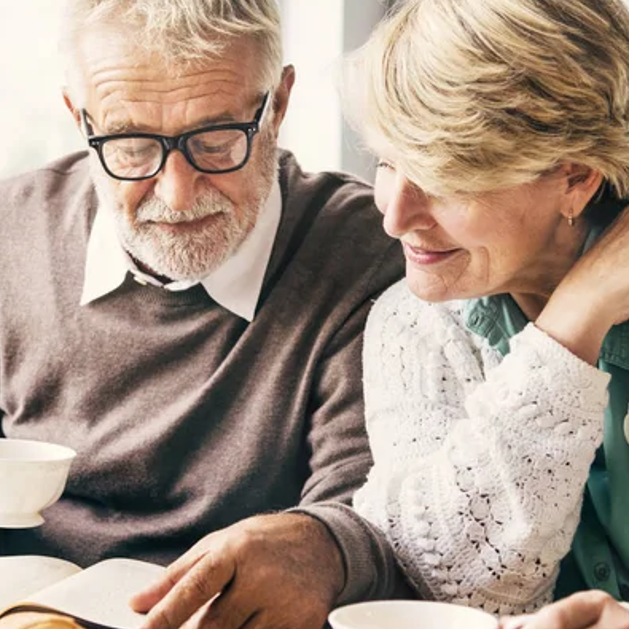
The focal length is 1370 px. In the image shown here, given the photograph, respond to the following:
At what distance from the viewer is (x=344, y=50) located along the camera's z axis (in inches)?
126

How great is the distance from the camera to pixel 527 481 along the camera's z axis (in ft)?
4.68

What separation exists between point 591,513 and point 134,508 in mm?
657

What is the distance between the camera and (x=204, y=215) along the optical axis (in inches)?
71.2

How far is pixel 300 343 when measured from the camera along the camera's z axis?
1844 mm

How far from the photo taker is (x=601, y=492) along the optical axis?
61.4 inches

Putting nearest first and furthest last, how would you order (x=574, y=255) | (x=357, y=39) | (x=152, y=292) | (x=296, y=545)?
(x=296, y=545)
(x=574, y=255)
(x=152, y=292)
(x=357, y=39)

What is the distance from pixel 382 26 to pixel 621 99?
0.29 meters

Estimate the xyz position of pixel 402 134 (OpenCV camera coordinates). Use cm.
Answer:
(10, -20, 150)

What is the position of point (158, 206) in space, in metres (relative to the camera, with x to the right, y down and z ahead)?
(-0.20, -0.14, 1.79)

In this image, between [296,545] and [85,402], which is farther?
[85,402]

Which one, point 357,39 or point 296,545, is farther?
point 357,39

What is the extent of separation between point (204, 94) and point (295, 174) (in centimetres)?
30

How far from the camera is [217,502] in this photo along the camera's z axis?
5.99 feet

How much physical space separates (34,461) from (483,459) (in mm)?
473

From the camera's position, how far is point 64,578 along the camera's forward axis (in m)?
1.49

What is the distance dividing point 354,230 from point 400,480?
0.52 m

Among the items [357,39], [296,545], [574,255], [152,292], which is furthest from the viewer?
[357,39]

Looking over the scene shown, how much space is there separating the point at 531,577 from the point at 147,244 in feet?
2.26

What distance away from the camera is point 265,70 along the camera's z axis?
1.84m

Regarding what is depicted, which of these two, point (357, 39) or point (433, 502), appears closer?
point (433, 502)

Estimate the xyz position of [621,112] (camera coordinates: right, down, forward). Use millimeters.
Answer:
(348, -229, 1541)

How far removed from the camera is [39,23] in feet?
8.77
